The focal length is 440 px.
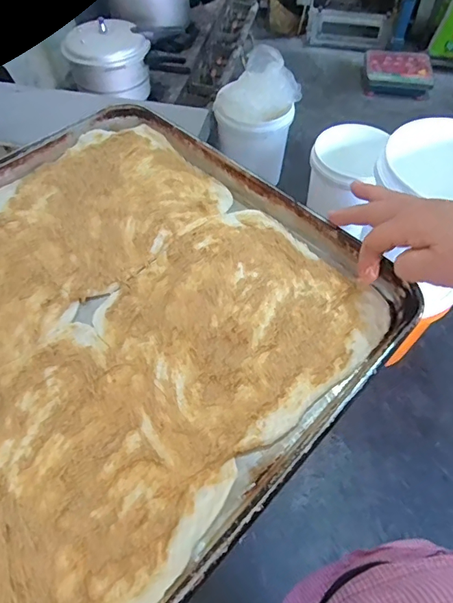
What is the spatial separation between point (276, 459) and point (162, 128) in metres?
0.368

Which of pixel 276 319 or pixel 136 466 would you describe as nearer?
pixel 136 466

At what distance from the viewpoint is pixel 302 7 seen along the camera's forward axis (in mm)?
2429

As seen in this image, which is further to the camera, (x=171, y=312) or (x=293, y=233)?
(x=293, y=233)

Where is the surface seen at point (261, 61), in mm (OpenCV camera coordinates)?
(125, -865, 1605)

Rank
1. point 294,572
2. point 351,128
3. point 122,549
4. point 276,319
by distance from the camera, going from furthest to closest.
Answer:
point 351,128, point 294,572, point 276,319, point 122,549

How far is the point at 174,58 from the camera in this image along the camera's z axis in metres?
1.530

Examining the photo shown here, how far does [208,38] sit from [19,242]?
6.206ft

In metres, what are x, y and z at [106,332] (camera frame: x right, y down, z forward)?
(-0.098, 0.025, 0.361)

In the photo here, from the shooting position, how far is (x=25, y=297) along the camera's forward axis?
38.0 centimetres

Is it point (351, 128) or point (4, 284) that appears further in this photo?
point (351, 128)

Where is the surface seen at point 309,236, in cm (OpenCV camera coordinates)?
(7.9, -6.2, 42.4)

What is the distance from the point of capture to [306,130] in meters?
2.076

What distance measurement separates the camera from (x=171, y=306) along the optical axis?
0.379m

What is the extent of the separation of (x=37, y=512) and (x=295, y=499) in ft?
3.420

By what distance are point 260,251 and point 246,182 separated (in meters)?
0.084

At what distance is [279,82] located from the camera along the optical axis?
63.23 inches

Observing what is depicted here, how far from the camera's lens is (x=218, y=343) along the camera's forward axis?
35.8 centimetres

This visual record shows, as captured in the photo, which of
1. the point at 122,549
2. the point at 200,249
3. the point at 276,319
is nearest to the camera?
the point at 122,549

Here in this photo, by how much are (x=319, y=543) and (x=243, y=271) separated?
101.6 centimetres

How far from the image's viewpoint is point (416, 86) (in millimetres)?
2235

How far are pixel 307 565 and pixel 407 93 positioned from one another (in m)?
2.164

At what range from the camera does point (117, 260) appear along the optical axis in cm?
40.5
